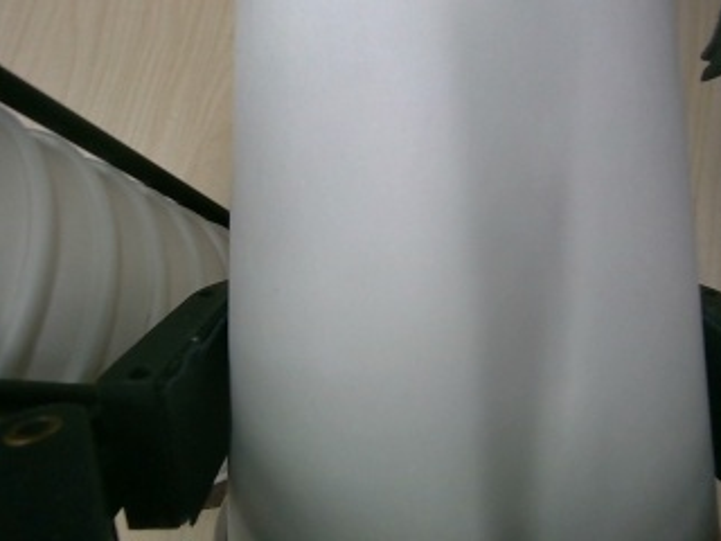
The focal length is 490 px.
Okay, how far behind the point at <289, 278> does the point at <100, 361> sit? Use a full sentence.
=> The front-to-back separation from the point at <289, 278> back to the point at <100, 361> is 0.036 m.
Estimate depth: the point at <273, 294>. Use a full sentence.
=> The distance from the camera to the point at <273, 294> is 0.065 m.
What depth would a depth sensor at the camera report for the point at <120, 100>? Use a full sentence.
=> The point at <120, 100> appears at a camera distance of 0.254 m.
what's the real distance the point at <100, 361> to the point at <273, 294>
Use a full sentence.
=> Going straight from the point at <100, 361> to the point at <273, 294> covers 0.054 m.
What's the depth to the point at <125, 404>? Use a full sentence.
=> The camera's distance to the point at <125, 404> comes out to 0.063 m.
